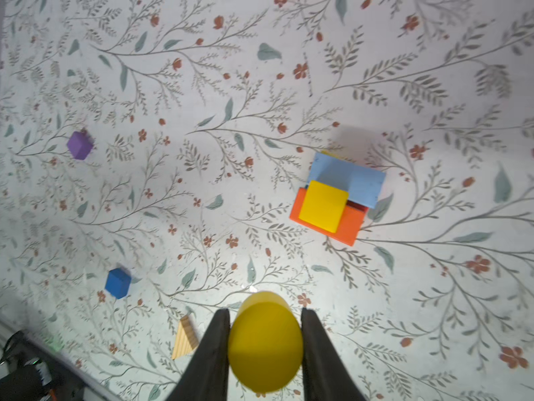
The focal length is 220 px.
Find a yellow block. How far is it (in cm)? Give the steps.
Position in the image: (325, 201)
Opposite edges: (304, 199), (342, 213)
Apparent size = sqrt((342 - 304)^2 + (213 - 199)^2) = 40 px
Real size: about 2.9 cm
Distance = focal length * real size / apparent size = 220 * 2.9 / 40 = 15.9 cm
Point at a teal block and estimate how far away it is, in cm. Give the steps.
Position in the image: (349, 177)
Opposite edges: (311, 168), (380, 191)
Apparent size = sqrt((380 - 311)^2 + (191 - 168)^2) = 73 px
Real size: about 5.9 cm
Distance = focal length * real size / apparent size = 220 * 5.9 / 73 = 17.8 cm
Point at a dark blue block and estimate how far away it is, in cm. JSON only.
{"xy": [118, 281], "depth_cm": 32.5}
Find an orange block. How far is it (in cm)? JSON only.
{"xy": [351, 220], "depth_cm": 19.0}
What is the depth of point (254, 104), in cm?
26.6
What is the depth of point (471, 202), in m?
0.199
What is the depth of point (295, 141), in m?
0.251
